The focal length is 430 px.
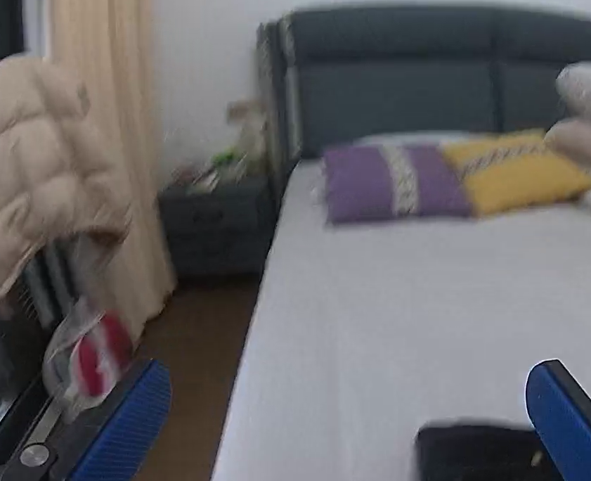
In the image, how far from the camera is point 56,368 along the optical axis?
1.218 meters

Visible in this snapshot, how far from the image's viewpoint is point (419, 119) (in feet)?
5.902

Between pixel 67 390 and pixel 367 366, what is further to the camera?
pixel 67 390

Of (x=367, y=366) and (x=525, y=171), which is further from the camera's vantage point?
(x=525, y=171)

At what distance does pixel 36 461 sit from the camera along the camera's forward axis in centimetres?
6.7

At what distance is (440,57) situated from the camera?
1729mm

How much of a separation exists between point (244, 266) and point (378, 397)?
1375 millimetres

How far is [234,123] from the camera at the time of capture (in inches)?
79.64

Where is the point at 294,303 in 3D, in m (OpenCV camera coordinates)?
(-0.002, 0.124, 0.861)

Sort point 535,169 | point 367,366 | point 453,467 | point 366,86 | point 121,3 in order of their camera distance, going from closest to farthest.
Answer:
1. point 453,467
2. point 367,366
3. point 535,169
4. point 121,3
5. point 366,86

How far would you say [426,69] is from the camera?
1.739 meters

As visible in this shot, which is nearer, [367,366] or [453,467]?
[453,467]

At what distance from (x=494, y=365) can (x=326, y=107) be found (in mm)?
1449

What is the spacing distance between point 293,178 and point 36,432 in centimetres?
139.5

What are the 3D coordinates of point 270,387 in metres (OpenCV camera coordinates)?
(-0.041, 0.224, 0.643)

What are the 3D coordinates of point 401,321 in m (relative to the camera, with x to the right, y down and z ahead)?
(0.189, 0.146, 0.760)

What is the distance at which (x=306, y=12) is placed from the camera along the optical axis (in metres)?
1.747

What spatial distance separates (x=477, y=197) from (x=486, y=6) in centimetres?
109.0

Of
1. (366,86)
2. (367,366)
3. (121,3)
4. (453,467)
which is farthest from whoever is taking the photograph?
(366,86)

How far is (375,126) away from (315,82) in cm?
32.6

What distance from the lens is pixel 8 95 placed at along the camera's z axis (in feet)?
2.992

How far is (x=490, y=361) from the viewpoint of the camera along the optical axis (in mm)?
624

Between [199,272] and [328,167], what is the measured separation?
879 millimetres
